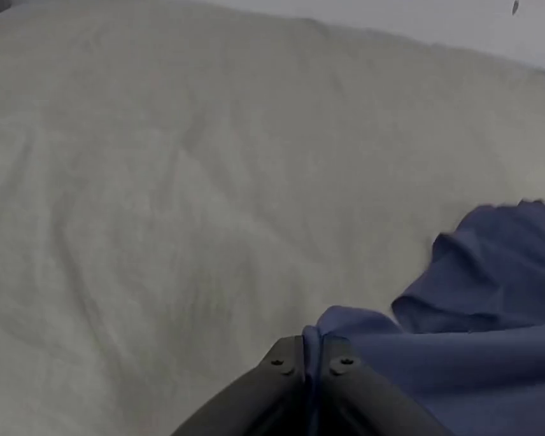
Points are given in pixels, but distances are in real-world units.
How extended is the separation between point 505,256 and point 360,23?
2.812ft

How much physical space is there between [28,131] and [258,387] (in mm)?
377

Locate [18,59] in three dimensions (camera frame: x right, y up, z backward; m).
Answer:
(-0.410, 0.234, -0.447)

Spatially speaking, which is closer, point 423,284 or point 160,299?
point 160,299

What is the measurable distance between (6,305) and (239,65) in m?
0.43

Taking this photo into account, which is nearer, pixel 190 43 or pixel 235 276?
pixel 235 276

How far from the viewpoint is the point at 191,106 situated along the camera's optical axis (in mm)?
396

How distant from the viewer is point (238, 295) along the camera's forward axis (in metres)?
0.24

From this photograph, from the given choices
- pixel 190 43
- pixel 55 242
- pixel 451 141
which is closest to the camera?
pixel 55 242

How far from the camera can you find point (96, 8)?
675 millimetres

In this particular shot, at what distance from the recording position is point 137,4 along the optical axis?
0.74m

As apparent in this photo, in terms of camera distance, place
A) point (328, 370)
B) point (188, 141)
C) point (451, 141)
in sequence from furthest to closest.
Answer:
point (451, 141) > point (188, 141) > point (328, 370)

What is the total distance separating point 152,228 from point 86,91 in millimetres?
249

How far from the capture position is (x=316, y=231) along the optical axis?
287 millimetres

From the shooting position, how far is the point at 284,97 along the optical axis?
0.44 meters

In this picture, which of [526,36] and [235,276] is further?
[526,36]

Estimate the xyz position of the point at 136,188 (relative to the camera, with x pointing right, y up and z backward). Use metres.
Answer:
(-0.115, 0.023, -0.294)

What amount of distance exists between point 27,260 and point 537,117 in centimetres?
78.6

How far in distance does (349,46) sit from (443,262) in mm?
557

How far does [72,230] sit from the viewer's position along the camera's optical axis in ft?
0.83

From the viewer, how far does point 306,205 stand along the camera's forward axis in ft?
1.00

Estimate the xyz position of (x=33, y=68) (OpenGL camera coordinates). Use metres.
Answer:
(-0.358, 0.207, -0.430)

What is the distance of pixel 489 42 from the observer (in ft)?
2.85
